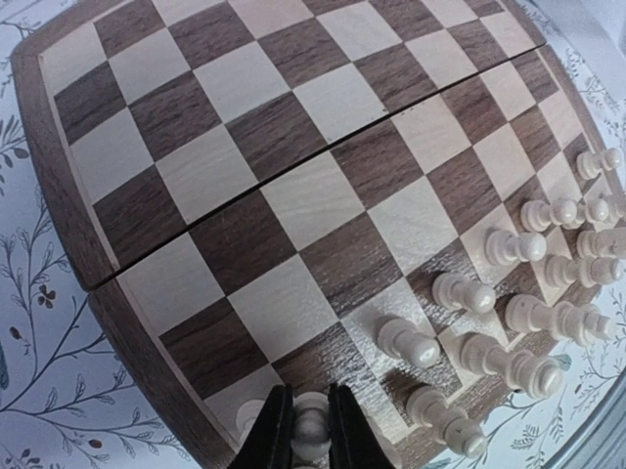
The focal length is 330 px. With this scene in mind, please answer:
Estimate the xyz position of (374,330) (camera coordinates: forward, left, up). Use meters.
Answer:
(0.123, -0.025, -0.039)

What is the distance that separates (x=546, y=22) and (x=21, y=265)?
398 millimetres

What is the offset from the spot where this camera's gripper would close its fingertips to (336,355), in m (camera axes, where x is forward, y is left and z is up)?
(0.026, -0.010, 0.004)

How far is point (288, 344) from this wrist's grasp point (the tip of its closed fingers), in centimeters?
2.7

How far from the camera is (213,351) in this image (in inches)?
4.46

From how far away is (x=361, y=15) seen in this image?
0.444 ft

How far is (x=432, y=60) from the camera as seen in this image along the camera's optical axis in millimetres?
138

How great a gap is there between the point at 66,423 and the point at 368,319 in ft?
0.540

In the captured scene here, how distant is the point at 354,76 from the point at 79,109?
120 mm

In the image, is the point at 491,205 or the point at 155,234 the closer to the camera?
the point at 155,234

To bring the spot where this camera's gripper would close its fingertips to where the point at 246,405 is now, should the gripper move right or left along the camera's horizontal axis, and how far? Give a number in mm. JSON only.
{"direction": "left", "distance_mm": 24}

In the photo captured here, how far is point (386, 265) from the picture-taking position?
0.125 meters

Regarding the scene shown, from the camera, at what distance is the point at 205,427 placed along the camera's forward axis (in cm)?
11.0

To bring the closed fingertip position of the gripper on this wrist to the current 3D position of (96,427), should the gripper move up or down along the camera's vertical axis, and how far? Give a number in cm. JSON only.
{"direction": "down", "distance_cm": 4.9}

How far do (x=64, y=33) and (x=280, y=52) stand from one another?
0.114 metres

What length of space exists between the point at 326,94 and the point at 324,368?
10.8cm

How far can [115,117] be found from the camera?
11.6cm

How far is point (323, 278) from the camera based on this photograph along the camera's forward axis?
12.2 centimetres

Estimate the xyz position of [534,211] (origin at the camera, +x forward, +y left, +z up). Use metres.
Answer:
(0.130, -0.104, 0.008)

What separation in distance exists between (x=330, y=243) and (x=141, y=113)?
0.092 meters

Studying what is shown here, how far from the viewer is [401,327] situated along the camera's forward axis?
0.115 m

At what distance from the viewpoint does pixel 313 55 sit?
13.0 cm

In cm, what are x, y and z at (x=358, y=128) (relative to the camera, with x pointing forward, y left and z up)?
(12.9, -1.9, 4.0)
